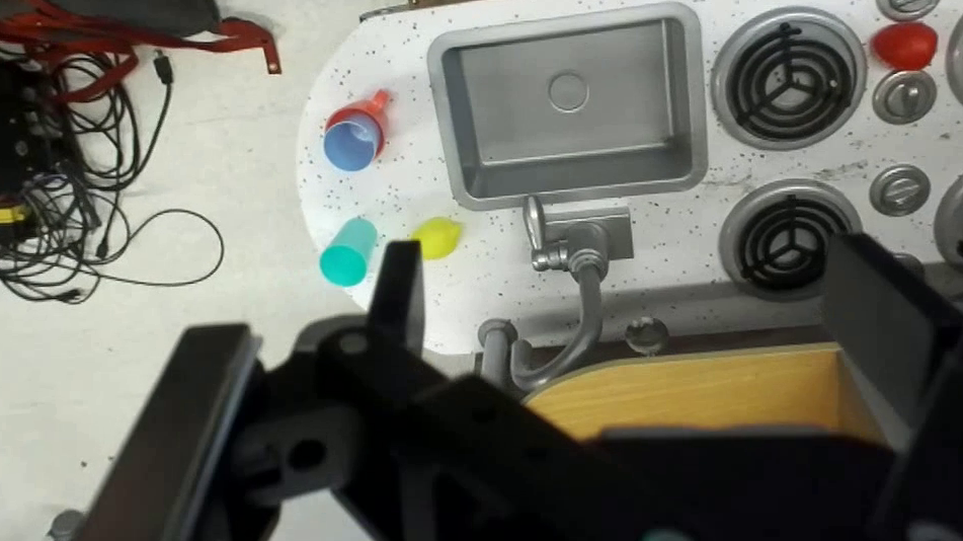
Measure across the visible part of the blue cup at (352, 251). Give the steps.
Real size ≈ 7.2 cm
Edge pixels: (330, 281), (373, 226)
Apparent size = √((373 - 330)² + (281 - 226)²) = 70 px
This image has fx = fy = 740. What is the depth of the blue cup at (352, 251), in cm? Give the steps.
Distance = focal length × real size / apparent size = 740 × 7.2 / 70 = 76.1 cm
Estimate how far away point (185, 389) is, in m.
0.101
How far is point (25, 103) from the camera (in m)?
1.305
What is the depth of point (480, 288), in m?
0.783
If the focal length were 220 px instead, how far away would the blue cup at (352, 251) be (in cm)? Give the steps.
Distance = focal length × real size / apparent size = 220 × 7.2 / 70 = 22.6 cm
